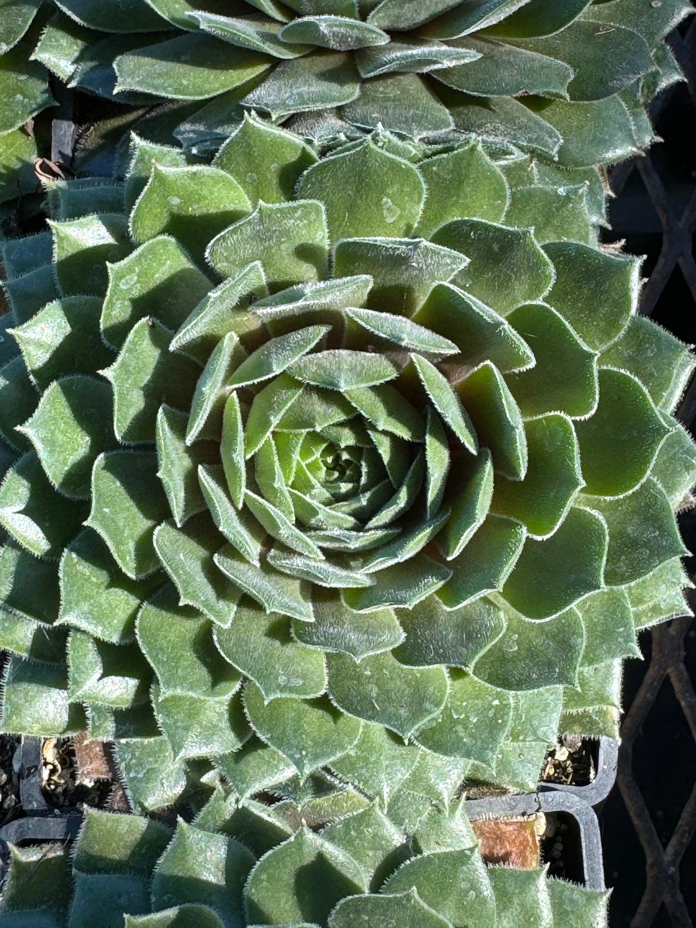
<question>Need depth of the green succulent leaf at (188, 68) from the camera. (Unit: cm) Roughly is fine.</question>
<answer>21</answer>
